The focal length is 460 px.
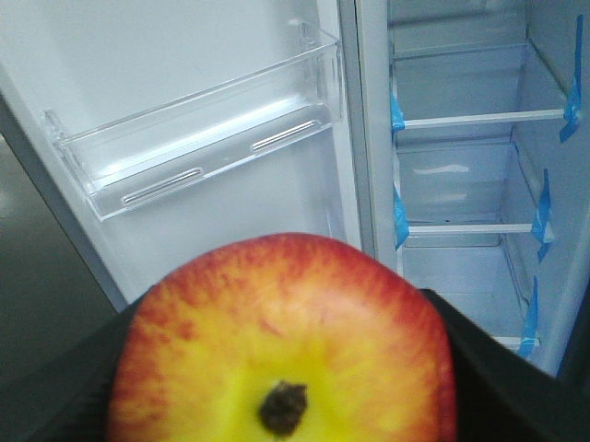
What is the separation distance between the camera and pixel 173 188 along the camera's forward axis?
0.43 meters

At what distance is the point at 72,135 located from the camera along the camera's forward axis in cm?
40.7

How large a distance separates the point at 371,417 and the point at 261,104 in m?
0.46

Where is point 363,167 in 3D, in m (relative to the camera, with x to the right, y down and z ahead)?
(0.096, -0.056, 0.629)

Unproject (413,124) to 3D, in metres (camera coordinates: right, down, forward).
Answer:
(0.204, -0.142, 0.775)

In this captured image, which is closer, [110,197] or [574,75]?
[110,197]

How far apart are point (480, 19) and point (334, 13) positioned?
630 mm

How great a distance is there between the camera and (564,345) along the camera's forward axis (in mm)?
885

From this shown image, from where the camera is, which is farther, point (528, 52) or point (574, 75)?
point (528, 52)

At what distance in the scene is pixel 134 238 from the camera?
1.682ft

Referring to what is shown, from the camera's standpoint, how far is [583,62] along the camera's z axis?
706mm

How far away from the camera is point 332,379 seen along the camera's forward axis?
2.99 inches

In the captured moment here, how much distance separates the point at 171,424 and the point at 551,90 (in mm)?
938

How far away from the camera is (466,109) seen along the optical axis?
3.530 feet

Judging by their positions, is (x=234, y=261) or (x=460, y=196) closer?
(x=234, y=261)

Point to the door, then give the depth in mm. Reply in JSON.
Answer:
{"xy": [185, 55], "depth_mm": 442}

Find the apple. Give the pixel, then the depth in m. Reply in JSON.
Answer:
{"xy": [281, 322], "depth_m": 0.080}

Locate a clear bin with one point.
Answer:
(194, 152)

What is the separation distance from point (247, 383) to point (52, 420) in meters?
0.03

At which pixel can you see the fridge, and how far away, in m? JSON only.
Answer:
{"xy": [461, 184], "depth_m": 1.214}

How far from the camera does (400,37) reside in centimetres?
100.5
